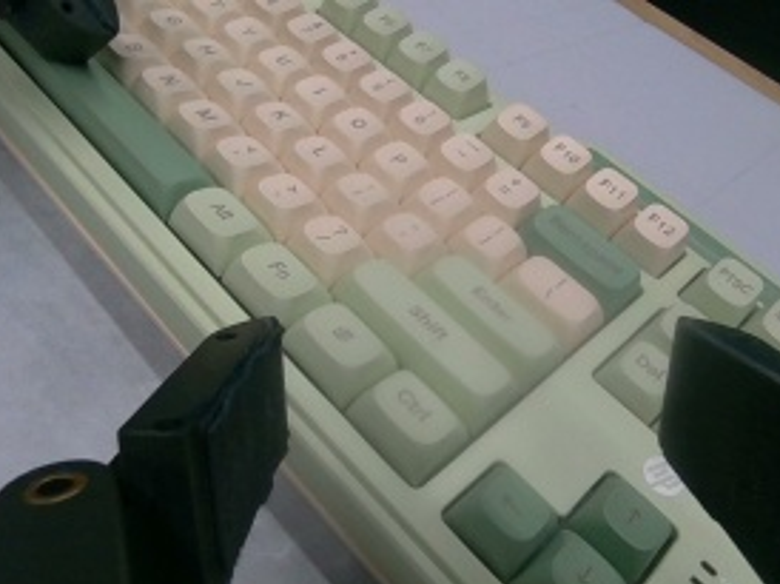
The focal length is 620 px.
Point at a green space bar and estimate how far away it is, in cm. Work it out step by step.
Location: (109, 118)
Opposite edges: (67, 116), (107, 76)
Span in the image = √((107 - 67)² + (116 - 76)²) = 57 px
Actual span ≈ 1.6 cm
Distance = focal length × actual span / span in the image = 620 × 1.6 / 57 = 17.4 cm
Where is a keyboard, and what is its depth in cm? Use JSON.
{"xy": [303, 178], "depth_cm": 17.6}
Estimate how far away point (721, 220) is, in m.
0.273
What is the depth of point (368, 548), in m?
0.131
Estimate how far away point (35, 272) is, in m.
0.164
